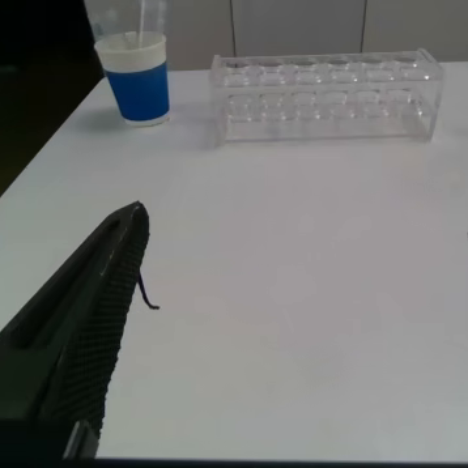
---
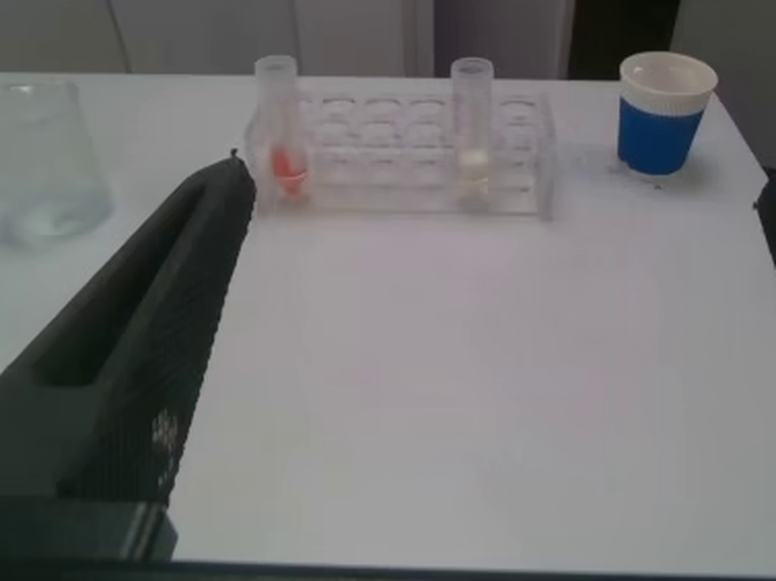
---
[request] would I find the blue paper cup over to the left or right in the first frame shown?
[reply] left
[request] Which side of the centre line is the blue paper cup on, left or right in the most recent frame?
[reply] right
